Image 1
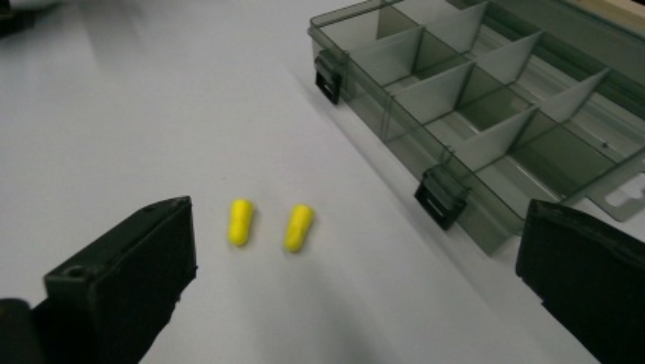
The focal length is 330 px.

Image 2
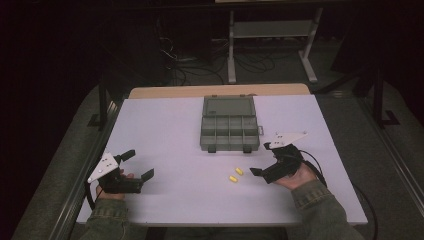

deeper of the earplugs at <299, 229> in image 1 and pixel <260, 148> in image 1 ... Pixel <260, 148> in image 1
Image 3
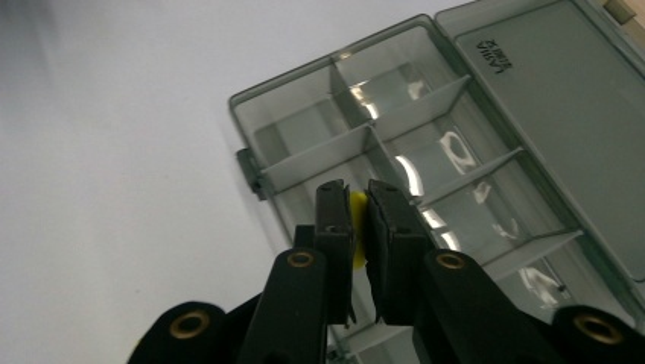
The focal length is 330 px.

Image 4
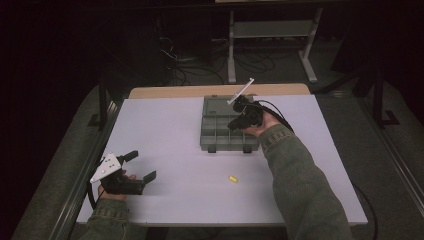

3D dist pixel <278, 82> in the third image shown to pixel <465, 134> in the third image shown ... 124 millimeters
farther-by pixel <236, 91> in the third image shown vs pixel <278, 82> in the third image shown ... 45 millimeters
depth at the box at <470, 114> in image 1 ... 225 millimeters
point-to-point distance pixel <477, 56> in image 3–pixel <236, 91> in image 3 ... 163 millimeters
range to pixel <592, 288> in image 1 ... 66 millimeters
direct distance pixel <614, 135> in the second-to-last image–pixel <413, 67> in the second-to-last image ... 132 millimeters
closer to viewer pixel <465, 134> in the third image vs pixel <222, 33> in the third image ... Pixel <465, 134> in the third image
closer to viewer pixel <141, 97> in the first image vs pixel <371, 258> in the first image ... Pixel <371, 258> in the first image
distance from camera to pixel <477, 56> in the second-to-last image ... 209 millimeters
